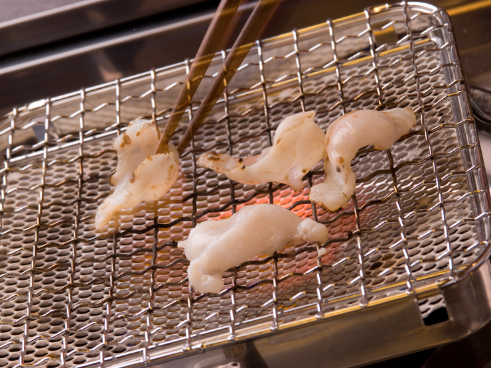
Input: Work out how far the grilled fugu piece at pixel <243, 241> is from the camera's viewpoint.
Output: The grilled fugu piece at pixel <243, 241> sits about 28.9 cm away.
